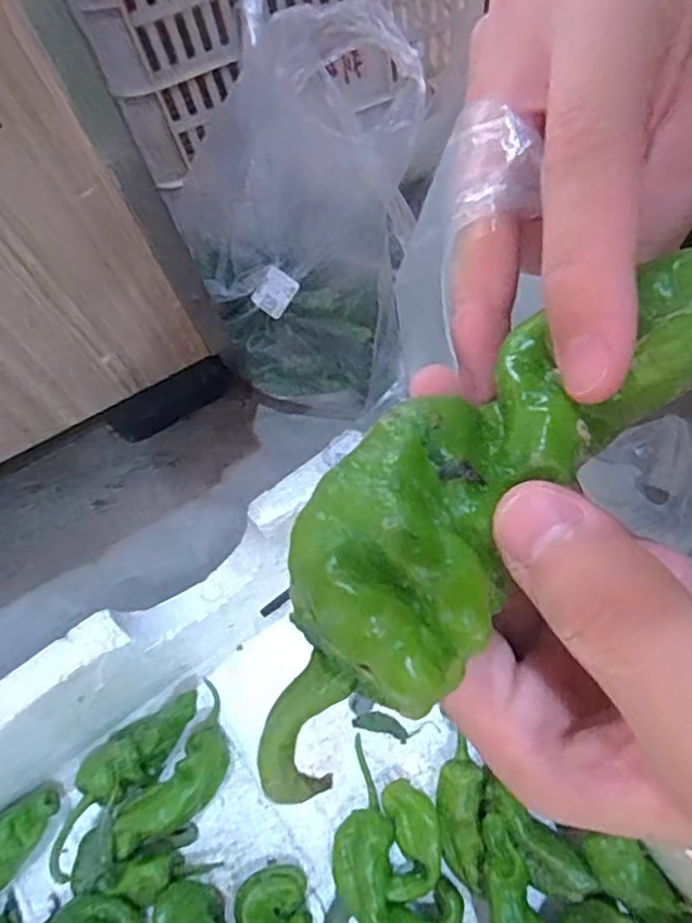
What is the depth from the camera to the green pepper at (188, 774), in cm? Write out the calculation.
Edges: (220, 703), (113, 852)
Actual size across the line of sight ~ 13.3 cm
Size in the image = sqrt((220 - 113)**2 + (852 - 703)**2) = 183 px
Focal length ~ 650 px
Distance = focal length * actual size / size in the image = 650 * 13.3 / 183 = 47.2 cm
